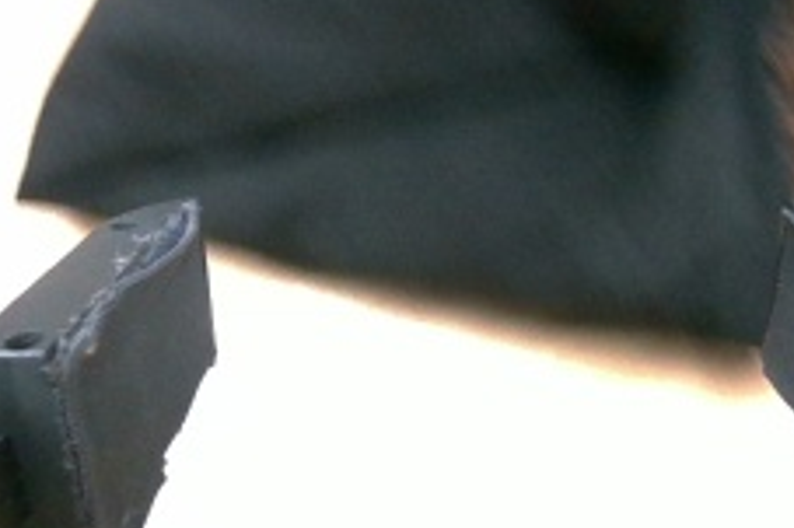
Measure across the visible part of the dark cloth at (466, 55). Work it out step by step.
Actual size ≈ 16.3 cm
Opposite edges: (96, 10), (766, 92)
Apparent size = √((766 - 96)² + (92 - 10)²) = 675 px
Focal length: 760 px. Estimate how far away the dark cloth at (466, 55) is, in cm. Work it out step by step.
Depth = focal length · actual size / apparent size = 760 · 16.3 / 675 = 18.4 cm
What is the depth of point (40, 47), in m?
0.190
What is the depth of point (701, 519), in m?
0.125
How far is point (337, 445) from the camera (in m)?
0.135
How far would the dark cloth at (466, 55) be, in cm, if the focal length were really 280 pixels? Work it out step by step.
Depth = focal length · actual size / apparent size = 280 · 16.3 / 675 = 6.8 cm
